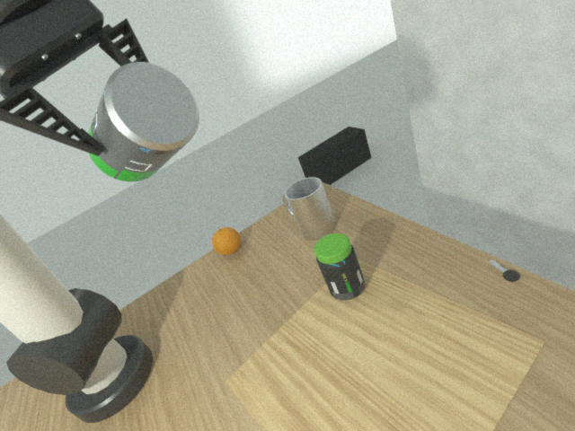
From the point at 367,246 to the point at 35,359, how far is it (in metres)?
0.537

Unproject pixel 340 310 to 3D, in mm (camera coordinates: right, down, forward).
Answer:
(84, 149, 542)

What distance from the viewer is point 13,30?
0.252m

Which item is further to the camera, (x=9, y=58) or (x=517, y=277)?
(x=517, y=277)

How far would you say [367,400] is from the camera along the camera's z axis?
419 mm

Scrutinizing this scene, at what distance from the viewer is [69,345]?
18.85 inches

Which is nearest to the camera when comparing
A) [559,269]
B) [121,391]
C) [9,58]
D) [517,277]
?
[9,58]

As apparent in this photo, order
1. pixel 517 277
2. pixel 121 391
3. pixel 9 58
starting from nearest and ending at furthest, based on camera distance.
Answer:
pixel 9 58 < pixel 517 277 < pixel 121 391

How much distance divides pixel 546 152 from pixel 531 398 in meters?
0.580

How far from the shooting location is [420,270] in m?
0.550

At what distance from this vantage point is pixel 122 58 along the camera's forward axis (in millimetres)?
314

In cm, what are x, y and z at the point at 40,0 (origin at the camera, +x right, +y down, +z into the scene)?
(-19.0, -16.6, 26.5)

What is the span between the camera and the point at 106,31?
1.001ft

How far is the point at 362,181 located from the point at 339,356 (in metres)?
2.207

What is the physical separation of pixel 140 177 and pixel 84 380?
0.339 metres

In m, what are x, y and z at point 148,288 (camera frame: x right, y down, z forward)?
(-0.991, 0.523, 2.453)

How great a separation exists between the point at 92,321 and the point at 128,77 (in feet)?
1.337

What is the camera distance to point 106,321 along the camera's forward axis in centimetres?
53.8

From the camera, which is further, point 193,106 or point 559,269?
point 559,269

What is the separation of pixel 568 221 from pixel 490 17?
0.480 m

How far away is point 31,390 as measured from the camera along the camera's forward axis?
2.135ft

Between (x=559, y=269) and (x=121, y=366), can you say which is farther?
(x=559, y=269)

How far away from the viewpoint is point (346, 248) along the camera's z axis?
1.653 ft
